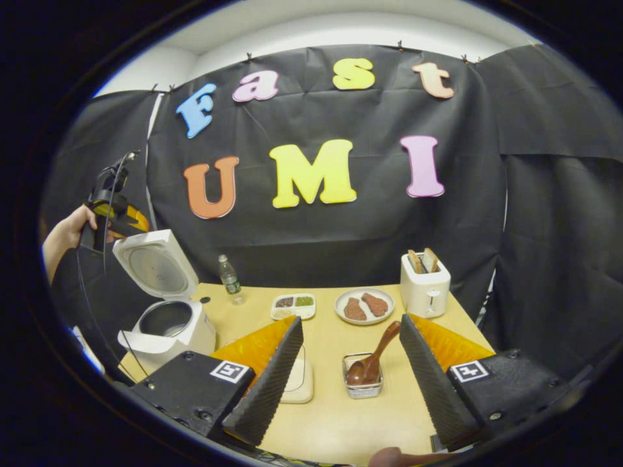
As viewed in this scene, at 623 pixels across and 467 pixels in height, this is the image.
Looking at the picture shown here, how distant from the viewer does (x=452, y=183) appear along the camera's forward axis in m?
0.74

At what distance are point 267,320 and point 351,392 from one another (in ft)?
1.40

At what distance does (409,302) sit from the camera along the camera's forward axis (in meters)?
0.54

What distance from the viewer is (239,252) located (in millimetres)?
958

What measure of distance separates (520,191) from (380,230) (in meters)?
0.73

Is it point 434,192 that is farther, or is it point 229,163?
point 229,163

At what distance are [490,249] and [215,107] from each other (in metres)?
1.64

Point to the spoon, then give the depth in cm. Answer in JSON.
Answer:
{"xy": [374, 359], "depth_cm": 31.5}

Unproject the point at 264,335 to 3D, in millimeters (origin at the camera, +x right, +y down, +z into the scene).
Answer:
(-33, 72, 116)

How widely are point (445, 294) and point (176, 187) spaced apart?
4.143 feet

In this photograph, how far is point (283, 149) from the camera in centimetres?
84.9

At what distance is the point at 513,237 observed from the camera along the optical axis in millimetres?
630

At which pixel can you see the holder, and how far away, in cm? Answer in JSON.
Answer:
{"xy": [363, 384], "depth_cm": 28.8}

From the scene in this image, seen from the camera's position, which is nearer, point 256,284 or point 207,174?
point 207,174

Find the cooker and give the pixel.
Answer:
(170, 318)

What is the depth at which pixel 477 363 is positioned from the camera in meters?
0.05

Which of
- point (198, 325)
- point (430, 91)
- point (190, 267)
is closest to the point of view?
point (198, 325)

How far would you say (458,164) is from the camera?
0.72 meters

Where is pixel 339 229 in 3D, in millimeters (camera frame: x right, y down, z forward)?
(119, -17, 875)

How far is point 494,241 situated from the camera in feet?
2.44
